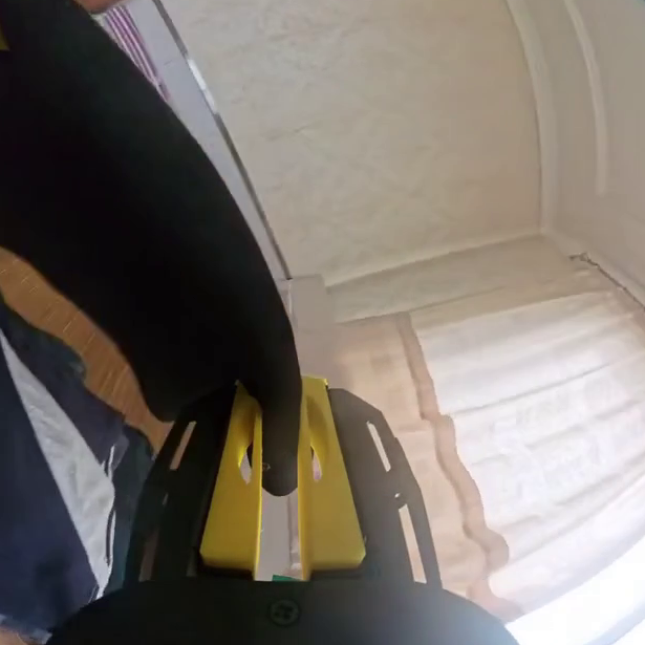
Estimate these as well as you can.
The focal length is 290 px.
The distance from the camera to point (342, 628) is 0.1 ft.
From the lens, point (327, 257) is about 7.3 ft away.
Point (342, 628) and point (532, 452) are 4.3 ft apart.
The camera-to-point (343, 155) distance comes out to 6.0 ft.
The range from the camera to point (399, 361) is 4.6 ft.
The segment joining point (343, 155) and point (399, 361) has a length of 4.5 ft.
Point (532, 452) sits 3.1 ft from the camera.
